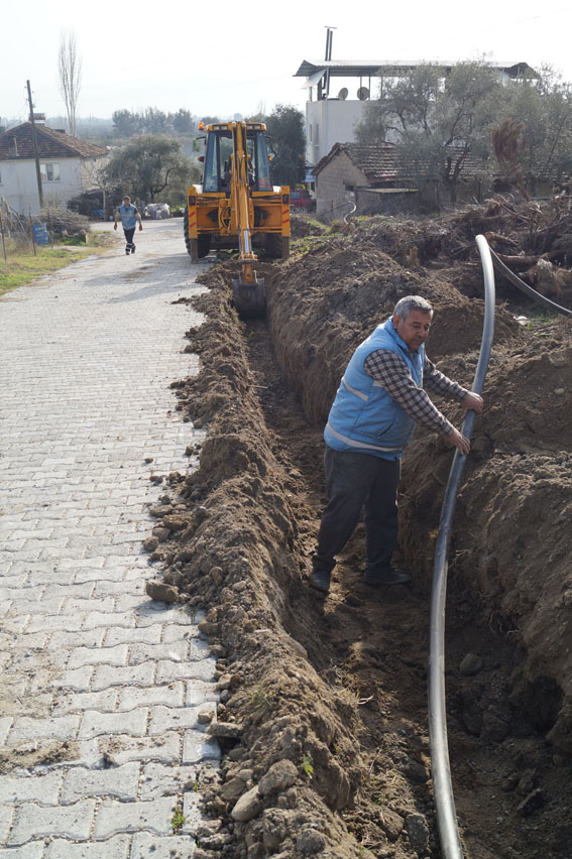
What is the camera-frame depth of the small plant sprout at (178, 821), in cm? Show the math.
Edge pixels: (177, 805), (177, 833)
Physical size across the view ≈ 10.9 cm
Size in the image = 833 - 805 = 28 px
Focal length ≈ 730 px
Depth = focal length * physical size / size in the image = 730 * 10.9 / 28 = 284.2 cm
